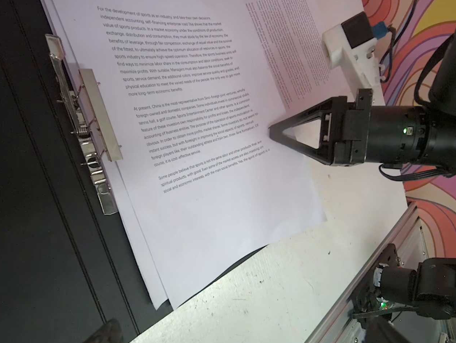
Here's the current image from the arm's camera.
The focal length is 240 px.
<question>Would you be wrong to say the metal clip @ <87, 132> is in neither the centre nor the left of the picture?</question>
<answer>Yes.</answer>
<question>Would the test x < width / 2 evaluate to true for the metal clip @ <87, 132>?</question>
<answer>Yes.</answer>
